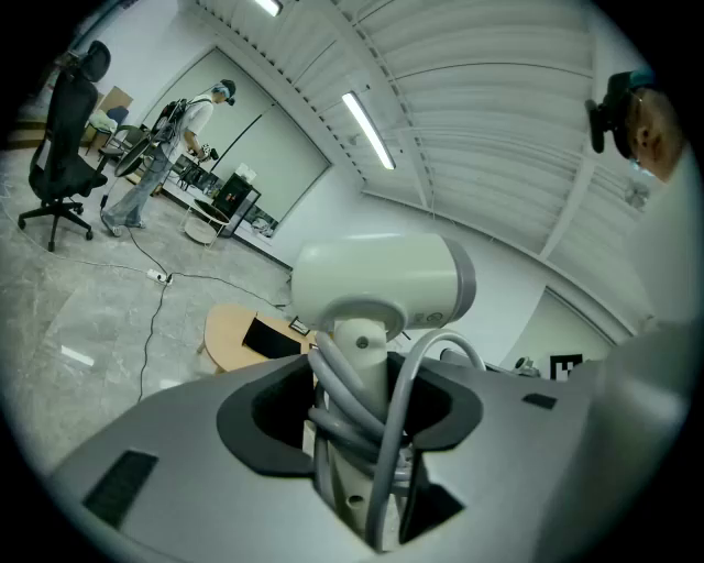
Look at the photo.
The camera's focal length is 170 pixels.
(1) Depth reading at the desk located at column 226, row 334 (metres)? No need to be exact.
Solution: approx. 0.6 m
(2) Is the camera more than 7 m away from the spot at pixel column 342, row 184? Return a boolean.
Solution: false
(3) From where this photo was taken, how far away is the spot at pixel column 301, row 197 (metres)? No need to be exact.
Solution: approx. 3.3 m
